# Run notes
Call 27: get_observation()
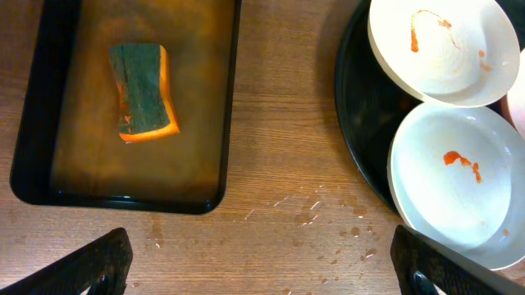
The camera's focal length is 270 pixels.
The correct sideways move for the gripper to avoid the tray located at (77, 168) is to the right.
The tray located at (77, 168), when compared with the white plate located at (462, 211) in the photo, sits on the left.
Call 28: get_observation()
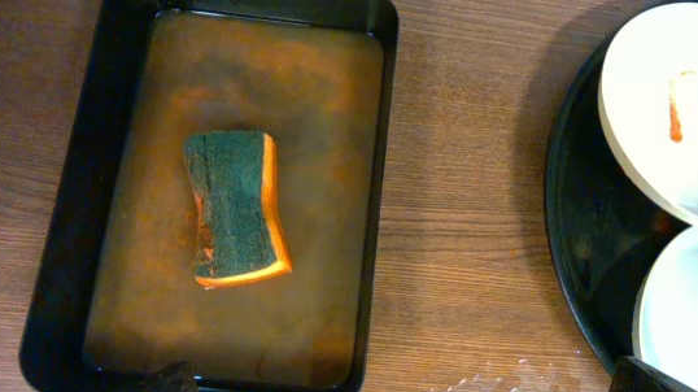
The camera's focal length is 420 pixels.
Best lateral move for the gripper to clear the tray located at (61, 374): right.
